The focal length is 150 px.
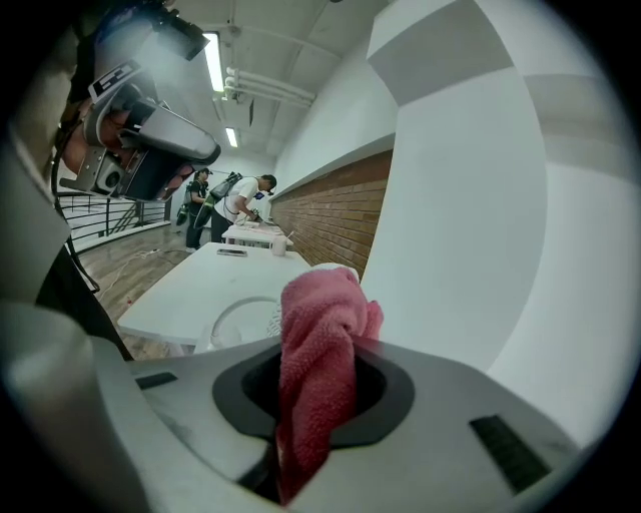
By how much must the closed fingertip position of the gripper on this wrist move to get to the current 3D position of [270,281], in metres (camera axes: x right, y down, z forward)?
(-0.171, 0.039, 0.435)

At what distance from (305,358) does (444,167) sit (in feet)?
1.427

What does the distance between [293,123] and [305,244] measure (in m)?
2.803

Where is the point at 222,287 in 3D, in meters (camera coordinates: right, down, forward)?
(-0.295, 0.095, 0.414)

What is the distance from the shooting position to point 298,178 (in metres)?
1.567

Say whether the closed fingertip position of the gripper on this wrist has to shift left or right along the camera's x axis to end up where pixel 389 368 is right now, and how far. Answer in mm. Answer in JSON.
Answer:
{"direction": "right", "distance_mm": 38}

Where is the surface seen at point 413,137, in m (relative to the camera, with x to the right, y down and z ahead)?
(0.274, -0.345, 0.329)

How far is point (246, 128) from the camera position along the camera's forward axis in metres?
2.732

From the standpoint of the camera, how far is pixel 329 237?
111.1 cm

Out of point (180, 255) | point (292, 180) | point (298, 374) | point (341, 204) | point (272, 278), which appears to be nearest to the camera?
point (298, 374)

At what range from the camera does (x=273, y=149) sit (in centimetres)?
376.7

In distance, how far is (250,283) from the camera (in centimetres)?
48.6

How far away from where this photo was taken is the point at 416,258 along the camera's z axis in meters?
0.322

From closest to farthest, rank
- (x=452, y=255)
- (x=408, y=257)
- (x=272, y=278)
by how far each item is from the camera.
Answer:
(x=452, y=255) < (x=408, y=257) < (x=272, y=278)

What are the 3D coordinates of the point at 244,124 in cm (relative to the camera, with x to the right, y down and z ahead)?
(-166.7, -297.0, 255.3)

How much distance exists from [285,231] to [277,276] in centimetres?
186.4

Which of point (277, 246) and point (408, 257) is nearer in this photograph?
point (408, 257)

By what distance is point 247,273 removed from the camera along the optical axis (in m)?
0.555

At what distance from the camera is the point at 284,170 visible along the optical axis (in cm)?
249.1

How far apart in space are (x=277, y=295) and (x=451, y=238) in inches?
18.83

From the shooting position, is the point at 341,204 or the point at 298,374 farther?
the point at 341,204

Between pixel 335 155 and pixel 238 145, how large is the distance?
4432 mm

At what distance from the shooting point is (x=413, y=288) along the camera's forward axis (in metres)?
0.318

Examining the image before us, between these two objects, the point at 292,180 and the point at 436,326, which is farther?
the point at 292,180

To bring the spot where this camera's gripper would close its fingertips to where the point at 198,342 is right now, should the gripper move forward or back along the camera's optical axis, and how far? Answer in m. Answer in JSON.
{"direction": "forward", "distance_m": 0.087}

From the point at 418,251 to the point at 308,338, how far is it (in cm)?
34.7

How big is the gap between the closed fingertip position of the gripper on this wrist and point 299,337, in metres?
0.033
